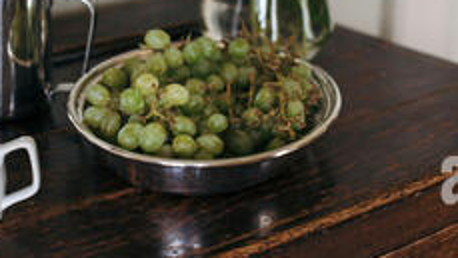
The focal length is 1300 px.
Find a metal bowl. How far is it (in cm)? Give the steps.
Pixel: (191, 169)
Opposite edges: (85, 141), (323, 135)
Apparent span = sqrt((323 - 85)**2 + (141 - 135)**2) = 238 px
True span ~ 20.5 cm
Distance from the camera = focal length * true span / apparent span = 1300 * 20.5 / 238 = 112.0 cm
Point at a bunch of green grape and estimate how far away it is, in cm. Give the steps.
Pixel: (203, 99)
Opposite edges: (85, 103), (321, 95)
Apparent span = sqrt((321 - 85)**2 + (103 - 95)**2) = 236 px
True span ~ 21.3 cm
Distance from the camera = focal length * true span / apparent span = 1300 * 21.3 / 236 = 117.3 cm
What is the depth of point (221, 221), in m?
1.107
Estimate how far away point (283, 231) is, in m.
1.097
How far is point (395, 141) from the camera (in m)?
1.264
